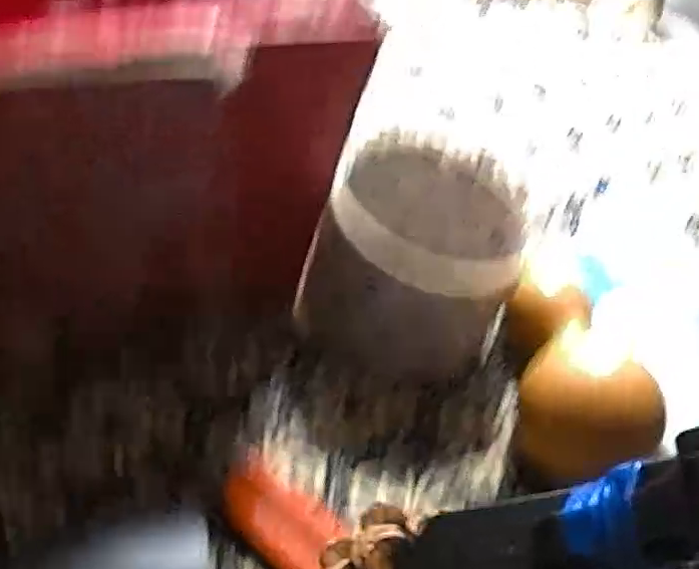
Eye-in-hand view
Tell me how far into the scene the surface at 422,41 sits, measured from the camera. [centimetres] Around 48.5 centimetres
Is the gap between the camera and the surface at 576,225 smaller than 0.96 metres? Yep
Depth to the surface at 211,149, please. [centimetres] Around 21.5 centimetres
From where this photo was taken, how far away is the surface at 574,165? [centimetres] Around 43.8 centimetres
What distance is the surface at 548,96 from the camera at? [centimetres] Around 48.5 centimetres
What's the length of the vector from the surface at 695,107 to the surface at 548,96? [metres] Around 0.168 metres
